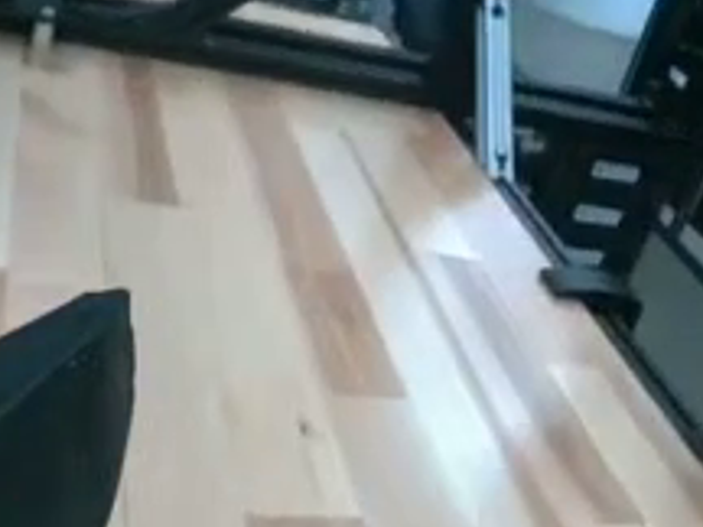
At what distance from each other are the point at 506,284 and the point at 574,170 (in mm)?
313

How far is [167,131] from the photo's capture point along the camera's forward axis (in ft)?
2.164

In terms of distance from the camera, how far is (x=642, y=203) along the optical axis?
0.928 m

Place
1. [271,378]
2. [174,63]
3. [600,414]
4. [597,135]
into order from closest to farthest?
[271,378] < [600,414] < [174,63] < [597,135]

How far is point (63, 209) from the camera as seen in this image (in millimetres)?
546

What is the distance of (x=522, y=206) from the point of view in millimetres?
727

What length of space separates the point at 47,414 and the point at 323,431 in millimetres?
369

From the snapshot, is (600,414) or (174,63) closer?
(600,414)

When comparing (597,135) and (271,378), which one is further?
(597,135)

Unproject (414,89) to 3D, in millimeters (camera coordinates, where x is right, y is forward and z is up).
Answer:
(52, 836, 140)

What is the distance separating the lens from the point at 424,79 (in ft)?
2.764

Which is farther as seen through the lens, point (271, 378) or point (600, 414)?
point (600, 414)

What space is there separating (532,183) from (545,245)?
8.83 inches

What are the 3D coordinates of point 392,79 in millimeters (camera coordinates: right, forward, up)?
(33, 829, 147)

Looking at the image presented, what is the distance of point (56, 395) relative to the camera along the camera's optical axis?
0.291 feet

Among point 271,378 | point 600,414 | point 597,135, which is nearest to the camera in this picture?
point 271,378

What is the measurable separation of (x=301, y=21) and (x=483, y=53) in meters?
0.188

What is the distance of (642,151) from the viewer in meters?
0.905

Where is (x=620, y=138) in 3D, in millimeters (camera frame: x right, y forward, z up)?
(232, 894, 109)

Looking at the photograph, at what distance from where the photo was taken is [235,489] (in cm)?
40.7

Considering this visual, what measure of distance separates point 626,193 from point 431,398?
1.598ft

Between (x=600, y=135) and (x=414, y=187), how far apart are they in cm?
26.1

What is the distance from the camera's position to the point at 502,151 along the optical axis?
0.772 m
